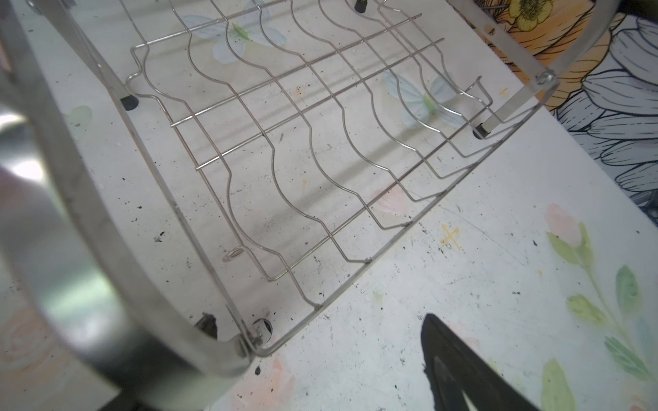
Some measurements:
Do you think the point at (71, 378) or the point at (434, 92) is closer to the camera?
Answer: The point at (71, 378)
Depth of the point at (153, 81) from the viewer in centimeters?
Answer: ~23.0 cm
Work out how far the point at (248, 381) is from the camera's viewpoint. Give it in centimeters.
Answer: ~16.0 cm
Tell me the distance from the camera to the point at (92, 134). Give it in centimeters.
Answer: ~20.1 cm
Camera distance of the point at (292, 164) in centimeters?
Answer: ~22.2 cm
